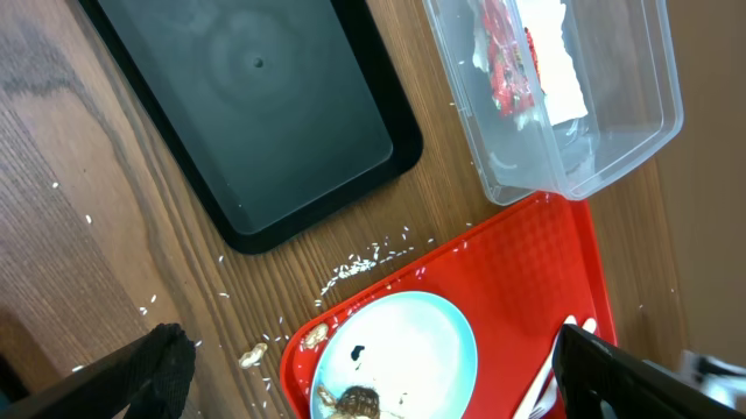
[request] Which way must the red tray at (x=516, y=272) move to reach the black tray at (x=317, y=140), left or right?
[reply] left
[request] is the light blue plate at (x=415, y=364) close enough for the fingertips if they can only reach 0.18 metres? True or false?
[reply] false
